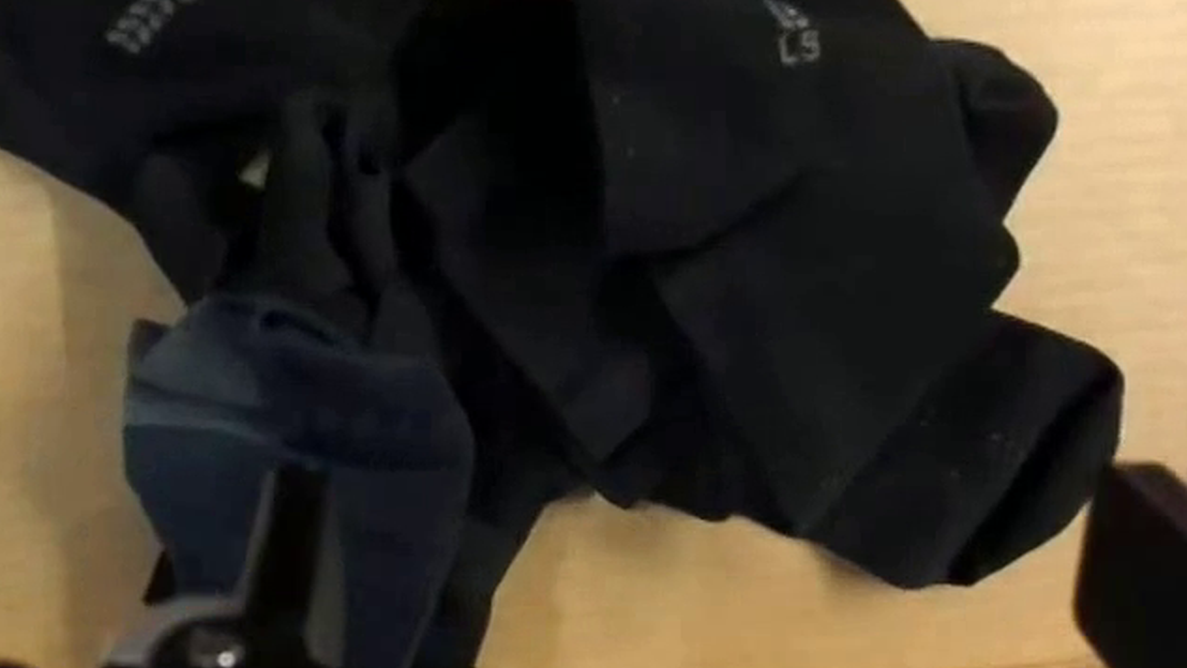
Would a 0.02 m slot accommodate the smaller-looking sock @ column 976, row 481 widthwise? No
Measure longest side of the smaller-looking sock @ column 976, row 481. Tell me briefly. 0.078 m.
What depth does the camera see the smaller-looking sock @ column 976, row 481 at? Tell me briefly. Its depth is about 0.347 m.
